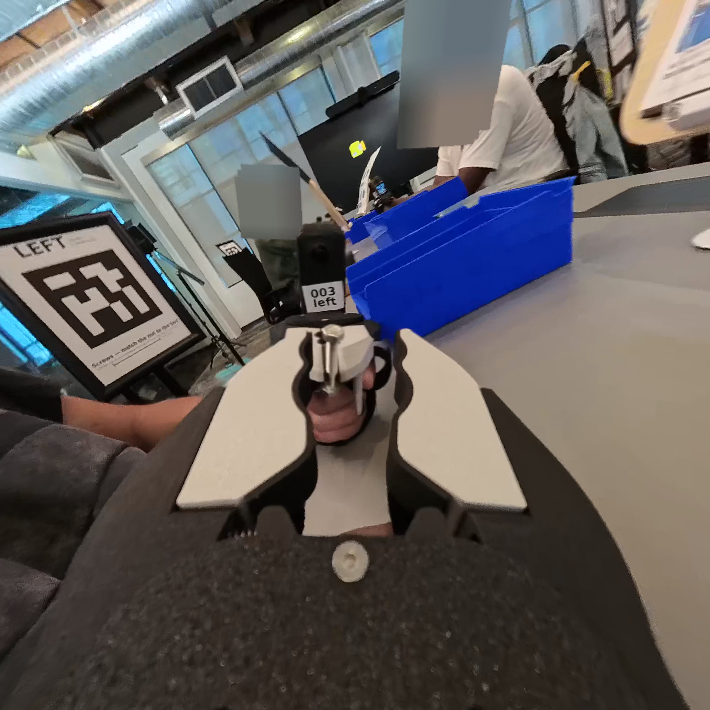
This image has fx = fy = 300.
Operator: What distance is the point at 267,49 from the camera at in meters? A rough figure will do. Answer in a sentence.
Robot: The photo places the point at 267,49 at a depth of 3.48m.
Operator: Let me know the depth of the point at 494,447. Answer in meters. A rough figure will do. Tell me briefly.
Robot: Measured from the camera, the point at 494,447 is 0.07m away.
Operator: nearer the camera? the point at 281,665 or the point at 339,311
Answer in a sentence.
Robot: In the depth comparison of the point at 281,665 and the point at 339,311, the closer one is the point at 281,665.
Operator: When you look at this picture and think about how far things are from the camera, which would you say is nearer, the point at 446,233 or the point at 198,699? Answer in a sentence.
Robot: Comparing the point at 446,233 with the point at 198,699, the nearer to the camera is the point at 198,699.
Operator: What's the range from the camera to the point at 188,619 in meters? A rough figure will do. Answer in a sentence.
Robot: The photo places the point at 188,619 at a depth of 0.04m.
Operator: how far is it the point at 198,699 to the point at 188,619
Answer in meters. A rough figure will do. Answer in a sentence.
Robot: As the crow flies, the point at 198,699 to the point at 188,619 is 0.01m.
